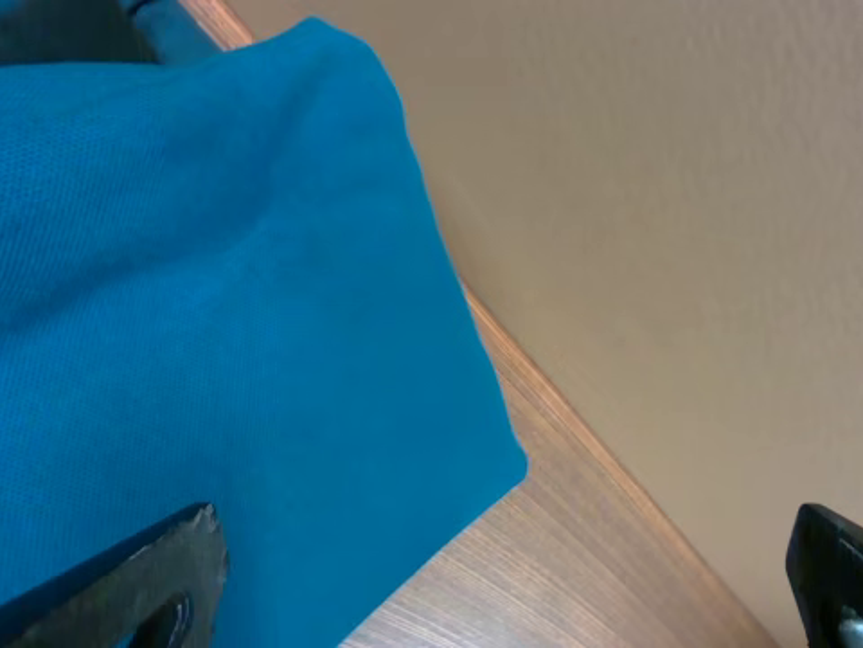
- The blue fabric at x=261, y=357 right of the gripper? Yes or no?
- No
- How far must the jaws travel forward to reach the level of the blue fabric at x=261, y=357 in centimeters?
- Approx. 7.7 centimeters
